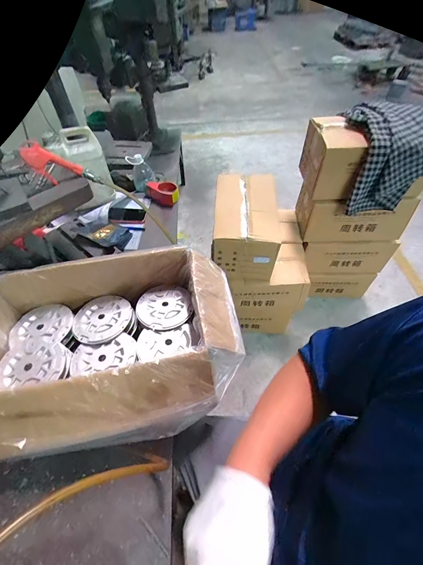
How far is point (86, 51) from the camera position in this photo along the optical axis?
1009 millimetres

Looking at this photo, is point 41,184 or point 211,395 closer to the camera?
point 211,395

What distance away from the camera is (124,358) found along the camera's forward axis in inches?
22.75

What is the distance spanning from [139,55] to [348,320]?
1.900 metres

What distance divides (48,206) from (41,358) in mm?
325

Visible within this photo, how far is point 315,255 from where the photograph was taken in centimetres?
129.4

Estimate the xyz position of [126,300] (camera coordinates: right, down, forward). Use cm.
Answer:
(-21.1, 4.4, 67.0)

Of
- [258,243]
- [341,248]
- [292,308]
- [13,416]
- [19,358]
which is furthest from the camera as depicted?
[292,308]

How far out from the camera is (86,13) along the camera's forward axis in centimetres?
92.0

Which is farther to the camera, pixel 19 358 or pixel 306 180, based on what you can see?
pixel 306 180

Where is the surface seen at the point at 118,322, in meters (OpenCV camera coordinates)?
(-0.217, 0.093, 0.624)

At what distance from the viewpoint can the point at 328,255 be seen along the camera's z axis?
4.248 ft

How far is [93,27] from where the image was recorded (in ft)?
3.139

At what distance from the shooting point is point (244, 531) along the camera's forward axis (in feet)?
0.804

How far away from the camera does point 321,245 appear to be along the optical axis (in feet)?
4.093

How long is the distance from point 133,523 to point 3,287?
54.7 cm

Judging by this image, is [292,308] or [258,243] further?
[292,308]

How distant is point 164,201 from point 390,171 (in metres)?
0.801

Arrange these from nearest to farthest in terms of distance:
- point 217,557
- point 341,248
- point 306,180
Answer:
point 217,557 → point 306,180 → point 341,248

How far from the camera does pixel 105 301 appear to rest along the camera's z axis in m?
0.674

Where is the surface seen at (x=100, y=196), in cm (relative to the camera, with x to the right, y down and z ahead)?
(-41.3, -32.0, 100.4)

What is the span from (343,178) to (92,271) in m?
0.951

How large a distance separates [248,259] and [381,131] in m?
0.581
